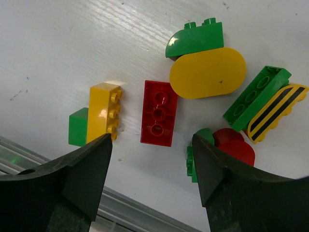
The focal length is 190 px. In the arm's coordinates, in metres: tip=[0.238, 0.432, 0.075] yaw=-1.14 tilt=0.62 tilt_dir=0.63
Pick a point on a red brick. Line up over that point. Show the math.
Red brick: at (158, 112)
Spot straight below the gripper: (158, 124)
Gap right in the image ≈ 0.001 m
Gap up in the image ≈ 0.011 m
Image right, in the arm's axes = (cos(yaw), sin(yaw)) = (cos(-1.14), sin(-1.14)) = (0.418, -0.909)
Image up, in the arm's axes = (-sin(yaw), cos(yaw)) = (0.909, 0.418)
Move = gap right × image right + gap up × image up = 0.001 × (0.418, -0.909) + 0.011 × (0.909, 0.418) = (0.010, 0.004) m
Target = tip + move = (0.238, 0.432) + (0.010, 0.004) = (0.248, 0.436) m
Distance to move = √(0.010² + 0.004²) = 0.011 m
Lined up before the move (within 0.02 m)? 0.011 < 0.02, so yes
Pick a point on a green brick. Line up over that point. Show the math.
Green brick: at (256, 97)
Spot straight below the gripper: (158, 124)
Gap right in the image ≈ 0.086 m
Gap up in the image ≈ 0.029 m
Image right, in the arm's axes = (cos(yaw), sin(yaw)) = (cos(-1.14), sin(-1.14)) = (0.418, -0.909)
Image up, in the arm's axes = (-sin(yaw), cos(yaw)) = (0.909, 0.418)
Move = gap right × image right + gap up × image up = 0.086 × (0.418, -0.909) + 0.029 × (0.909, 0.418) = (0.062, -0.066) m
Target = tip + move = (0.238, 0.432) + (0.062, -0.066) = (0.300, 0.366) m
Distance to move = √(0.062² + (-0.066)²) = 0.091 m
Lined up before the move (within 0.02 m)? 0.091 ≥ 0.02, so no
